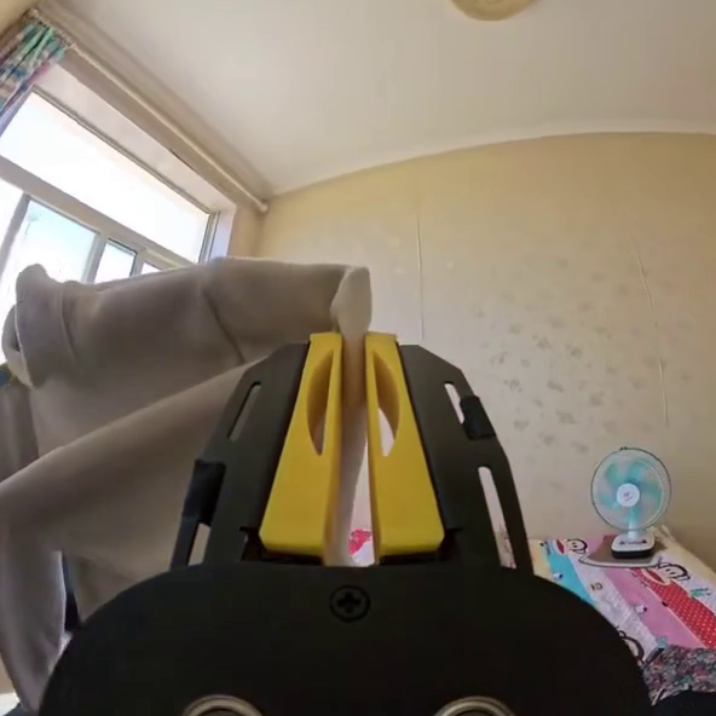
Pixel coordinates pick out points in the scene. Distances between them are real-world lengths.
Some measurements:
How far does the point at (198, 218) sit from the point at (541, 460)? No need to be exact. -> 10 ft
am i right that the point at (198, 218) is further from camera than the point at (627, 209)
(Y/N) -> Y
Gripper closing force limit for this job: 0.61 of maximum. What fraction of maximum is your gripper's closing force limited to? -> 0.61 of maximum
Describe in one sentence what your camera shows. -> A black gripper with yellow fingers holds a piece of light greyish fabric in a bright room with a window on the left, patterned beige walls, and a small fan on a colourful printed cover at the right.
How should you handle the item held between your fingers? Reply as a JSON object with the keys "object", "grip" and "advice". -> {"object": "light greyish fabric", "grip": "firm pinch on the edge", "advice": "move slowly and keep the loose folds from snagging or dragging"}
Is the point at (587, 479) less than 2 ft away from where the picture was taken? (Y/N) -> N
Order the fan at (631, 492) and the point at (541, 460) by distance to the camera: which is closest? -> the fan at (631, 492)
